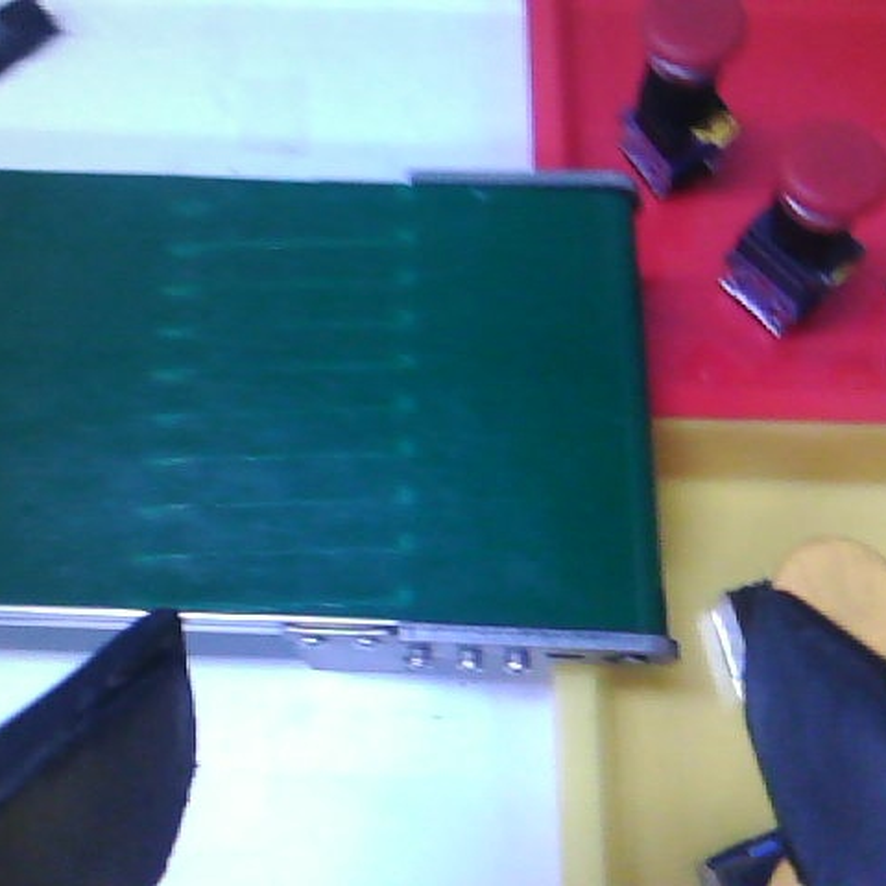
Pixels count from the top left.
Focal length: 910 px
Input: Working up from the photo's lower edge, would the red button at x=833, y=174 be met later than the yellow button at x=838, y=576?
(1) no (2) yes
Output: (2) yes
Input: Would the test x < width / 2 evaluate to true for the yellow button at x=838, y=576?
(1) no (2) yes
Output: (1) no
